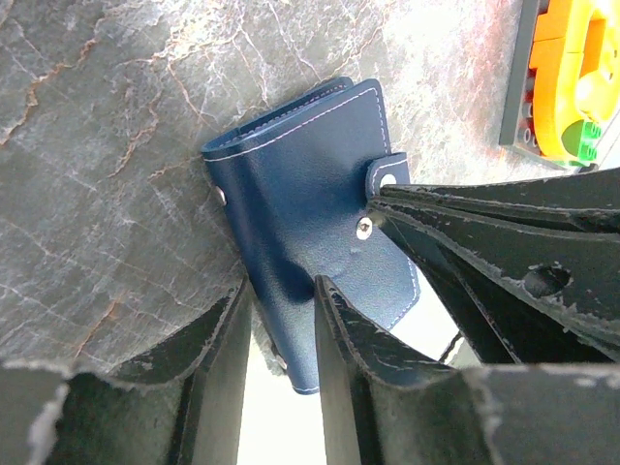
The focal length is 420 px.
Which is farther out, point (92, 110) or the card holder @ (304, 184)?
card holder @ (304, 184)
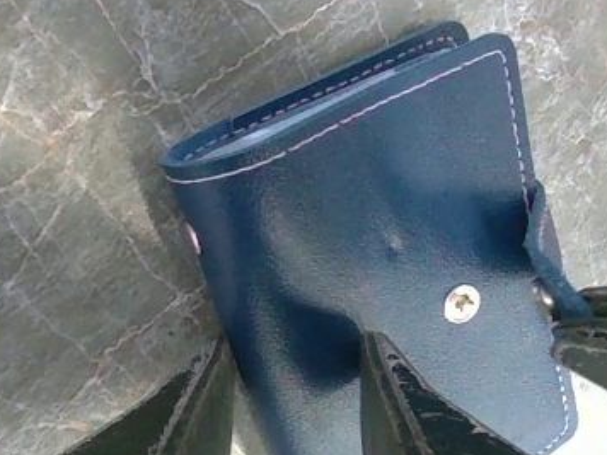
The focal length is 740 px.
Which is farther out, point (145, 403) or point (137, 324)?
point (137, 324)
